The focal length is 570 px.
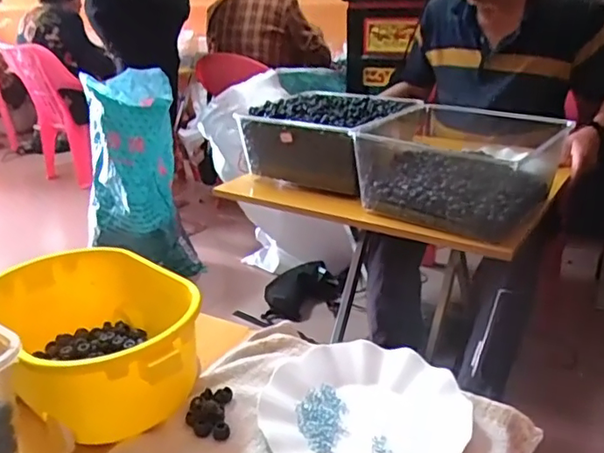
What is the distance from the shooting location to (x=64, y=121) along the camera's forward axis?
2670 mm

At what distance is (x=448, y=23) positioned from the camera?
4.583ft

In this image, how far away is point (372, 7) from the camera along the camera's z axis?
1785mm

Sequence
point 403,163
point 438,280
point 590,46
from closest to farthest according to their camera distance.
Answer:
point 403,163 → point 590,46 → point 438,280

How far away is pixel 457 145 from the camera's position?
1485 millimetres

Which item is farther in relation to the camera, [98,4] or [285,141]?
[98,4]

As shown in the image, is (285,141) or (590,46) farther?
(590,46)

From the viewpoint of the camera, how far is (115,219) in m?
1.720

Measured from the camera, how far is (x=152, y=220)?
170.4cm

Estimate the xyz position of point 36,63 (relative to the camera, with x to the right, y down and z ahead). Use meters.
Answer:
(-1.161, -0.713, 2.488)

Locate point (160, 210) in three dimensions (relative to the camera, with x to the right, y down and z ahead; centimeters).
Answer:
(-42.4, -4.9, 170.7)

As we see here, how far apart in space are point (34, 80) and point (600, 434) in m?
2.511

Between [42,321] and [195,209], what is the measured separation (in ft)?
6.261

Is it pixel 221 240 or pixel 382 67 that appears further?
pixel 221 240

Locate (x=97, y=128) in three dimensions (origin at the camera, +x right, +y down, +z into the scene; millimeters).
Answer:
(-589, -284, 1642)

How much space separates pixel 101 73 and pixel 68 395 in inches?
94.70

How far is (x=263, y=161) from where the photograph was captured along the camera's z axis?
115.4 cm

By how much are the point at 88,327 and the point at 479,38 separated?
1.210 meters

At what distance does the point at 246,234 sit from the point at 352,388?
1699mm

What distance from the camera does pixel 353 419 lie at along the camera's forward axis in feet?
1.697

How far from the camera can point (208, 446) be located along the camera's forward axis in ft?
1.638

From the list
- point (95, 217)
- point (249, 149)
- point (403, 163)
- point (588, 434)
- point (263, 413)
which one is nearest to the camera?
point (263, 413)

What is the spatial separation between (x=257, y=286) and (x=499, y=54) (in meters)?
0.944
